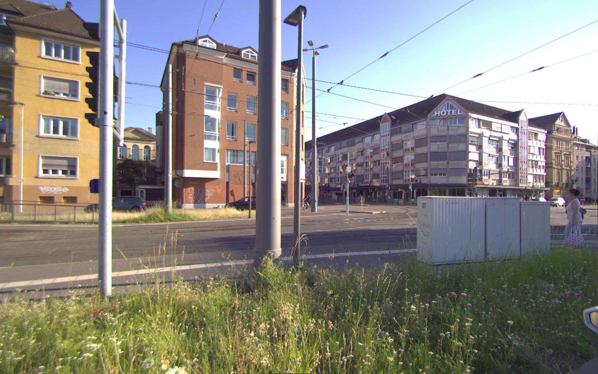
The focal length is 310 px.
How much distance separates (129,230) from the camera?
1121cm

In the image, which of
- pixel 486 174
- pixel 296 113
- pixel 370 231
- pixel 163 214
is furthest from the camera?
pixel 486 174

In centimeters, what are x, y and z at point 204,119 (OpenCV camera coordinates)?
(-1148, -794, 3630)

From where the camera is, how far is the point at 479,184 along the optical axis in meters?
57.6

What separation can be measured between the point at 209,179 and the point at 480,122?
5179cm

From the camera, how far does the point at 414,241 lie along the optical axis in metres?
5.29

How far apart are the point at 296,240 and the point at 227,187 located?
28.2m

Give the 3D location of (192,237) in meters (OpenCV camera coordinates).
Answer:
(-3.42, 1.46, 9.60)

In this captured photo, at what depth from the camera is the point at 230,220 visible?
15.1 metres

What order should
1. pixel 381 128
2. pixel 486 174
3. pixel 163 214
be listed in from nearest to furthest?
pixel 163 214 < pixel 486 174 < pixel 381 128

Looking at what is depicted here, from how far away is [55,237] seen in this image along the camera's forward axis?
9.42m

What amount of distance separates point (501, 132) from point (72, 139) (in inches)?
2771

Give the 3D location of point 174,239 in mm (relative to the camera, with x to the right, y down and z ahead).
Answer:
(-3822, 1447, 9260)

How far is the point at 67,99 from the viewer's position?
27.1 m

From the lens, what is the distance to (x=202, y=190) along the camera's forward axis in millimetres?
34362

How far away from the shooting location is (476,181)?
58448mm

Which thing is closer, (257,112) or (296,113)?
(257,112)

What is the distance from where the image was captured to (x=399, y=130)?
213 feet

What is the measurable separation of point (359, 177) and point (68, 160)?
203 ft

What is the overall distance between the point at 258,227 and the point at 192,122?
1235 inches

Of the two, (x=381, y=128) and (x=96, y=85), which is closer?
(x=96, y=85)

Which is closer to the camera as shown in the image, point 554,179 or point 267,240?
point 267,240

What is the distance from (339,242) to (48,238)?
342 inches
